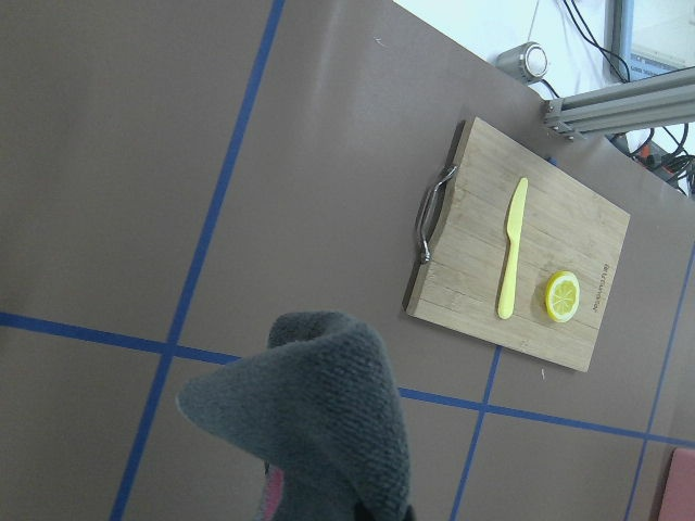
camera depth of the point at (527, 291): 64.3 cm
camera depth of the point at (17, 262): 38.5 cm
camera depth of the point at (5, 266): 38.2 cm
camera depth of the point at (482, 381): 63.8 cm
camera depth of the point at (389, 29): 52.9 cm
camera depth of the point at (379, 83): 52.9 cm
